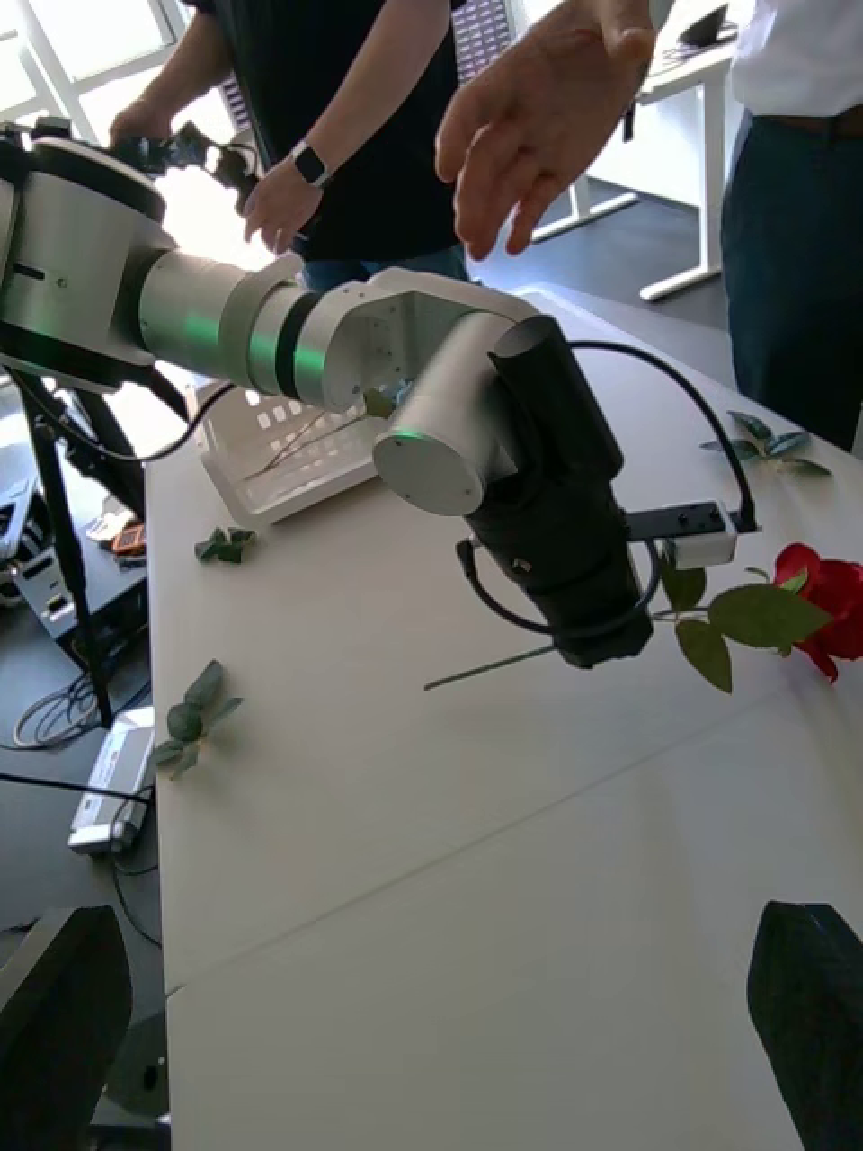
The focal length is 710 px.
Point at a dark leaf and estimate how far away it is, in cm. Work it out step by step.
Location: (705, 650)
Endpoints: (691, 622), (725, 691)
Size in the image = √((725 - 691)² + (691 - 622)²) = 77 px
Physical size ≈ 5.4 cm
Distance = focal length × physical size / size in the image = 710 × 5.4 / 77 = 49.8 cm
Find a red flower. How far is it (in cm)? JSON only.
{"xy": [831, 588], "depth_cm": 48.1}
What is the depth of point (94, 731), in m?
1.817
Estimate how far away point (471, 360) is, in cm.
36.5
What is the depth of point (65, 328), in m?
0.392
